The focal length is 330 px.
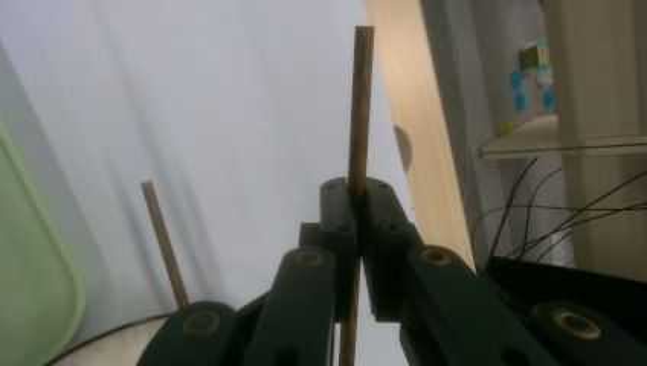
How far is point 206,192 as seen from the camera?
0.651 ft

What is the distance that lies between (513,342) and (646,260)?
1587 millimetres

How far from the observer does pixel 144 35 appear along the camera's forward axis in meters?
0.18

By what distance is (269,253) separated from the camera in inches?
8.84

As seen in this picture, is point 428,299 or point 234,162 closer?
point 428,299

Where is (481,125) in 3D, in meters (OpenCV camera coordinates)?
(0.644, -0.231, 1.343)

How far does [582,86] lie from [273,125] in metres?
1.29

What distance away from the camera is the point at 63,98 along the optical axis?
0.515ft

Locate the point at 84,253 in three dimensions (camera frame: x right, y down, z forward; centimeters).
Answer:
(-12.0, 3.6, 16.5)

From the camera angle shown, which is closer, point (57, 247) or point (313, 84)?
point (57, 247)

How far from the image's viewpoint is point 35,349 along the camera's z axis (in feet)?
0.51

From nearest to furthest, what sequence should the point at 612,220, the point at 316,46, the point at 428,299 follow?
the point at 428,299
the point at 316,46
the point at 612,220

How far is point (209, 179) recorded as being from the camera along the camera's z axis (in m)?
0.20

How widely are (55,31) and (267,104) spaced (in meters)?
0.11

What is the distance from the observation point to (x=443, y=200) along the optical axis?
0.37 metres

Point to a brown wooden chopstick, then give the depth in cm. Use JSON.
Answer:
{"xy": [357, 115], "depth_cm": 9.5}

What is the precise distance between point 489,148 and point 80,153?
4.749ft

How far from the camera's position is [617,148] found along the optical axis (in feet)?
3.56
